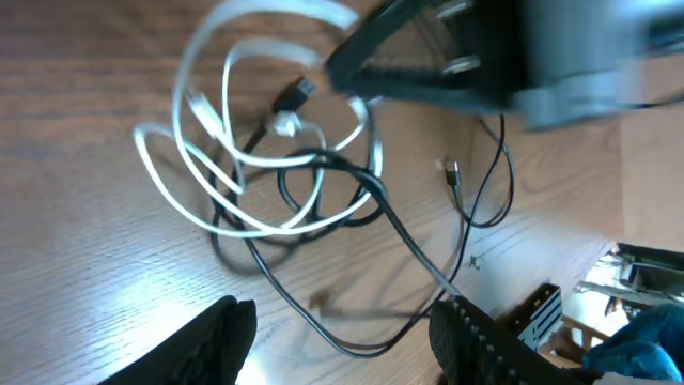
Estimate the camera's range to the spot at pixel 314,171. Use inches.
Roughly 12.3 inches from the viewpoint.

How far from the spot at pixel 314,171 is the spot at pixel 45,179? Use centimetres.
About 18.7 centimetres apart.

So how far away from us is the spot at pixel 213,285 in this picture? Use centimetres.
Somewhere near 26.9 centimetres.

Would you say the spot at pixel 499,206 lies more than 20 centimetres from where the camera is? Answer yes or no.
Yes.

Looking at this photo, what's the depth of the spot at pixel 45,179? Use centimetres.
Its depth is about 20.5 centimetres.

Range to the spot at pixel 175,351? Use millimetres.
Roughly 63 millimetres from the viewpoint.

